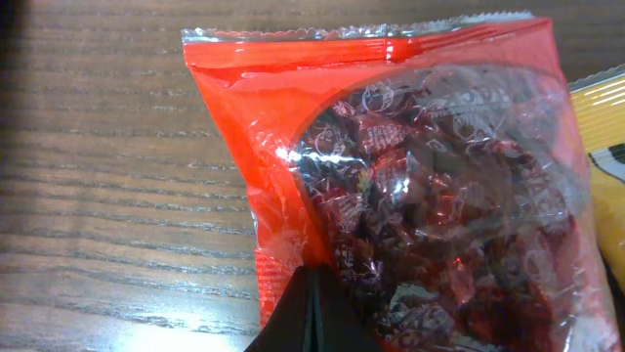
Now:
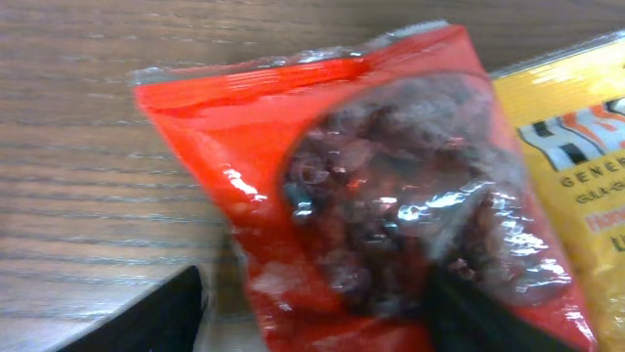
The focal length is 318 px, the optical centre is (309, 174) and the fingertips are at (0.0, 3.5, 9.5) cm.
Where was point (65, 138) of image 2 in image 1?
[133, 148]
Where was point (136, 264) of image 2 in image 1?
[188, 271]
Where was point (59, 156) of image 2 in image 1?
[126, 165]
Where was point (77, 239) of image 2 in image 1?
[138, 243]
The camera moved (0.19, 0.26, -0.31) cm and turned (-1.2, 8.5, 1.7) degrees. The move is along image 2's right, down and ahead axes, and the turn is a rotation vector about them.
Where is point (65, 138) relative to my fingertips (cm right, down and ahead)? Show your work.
Match in image 1: (133, 148)
Lens distortion: small
With the camera's turn undone = (133, 148) rotated by (1.2, -8.5, -1.7) degrees = (64, 145)
Parallax in y = 145 − 138 = 7 px, too small to triangulate
Depth ≈ 10.9 cm
Right of the camera ≈ -8.5 cm
Down from the camera ≈ -1.3 cm
Offset = (right, down, depth) − fingertips = (-8.5, -1.3, 10.9) − (0.0, 3.5, 9.5) = (-8.5, -4.8, 1.4) cm
Between the fingers? no
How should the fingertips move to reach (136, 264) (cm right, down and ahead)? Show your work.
Match in image 1: (188, 271)
Lens distortion: small
With the camera's turn undone = (188, 271) rotated by (1.2, -8.5, -1.7) degrees = (134, 275)
Parallax in y = 275 − 264 = 11 px
Pixels from centre = 275 − 174 = 101 px
Depth = (focal length × move down − pixels from centre × move ahead) / parallax = (318 × 0.26 − 101 × (-0.31)) / 11 = (82.68 − (-31.31)) / 11 = 113.99 / 11 = 10.4 cm
Right of the camera = (x − centre x) × depth / focal length = (136 − 309) × 10.4 / 318 = -5.7 cm
Down from the camera = (y − centre y) × depth / focal length = (264 − 174) × 10.4 / 318 = 2.9 cm
Offset = (right, down, depth) − fingertips = (-5.7, 2.9, 10.4) − (0.0, 3.5, 9.5) = (-5.7, -0.6, 0.9) cm
Between the fingers? no
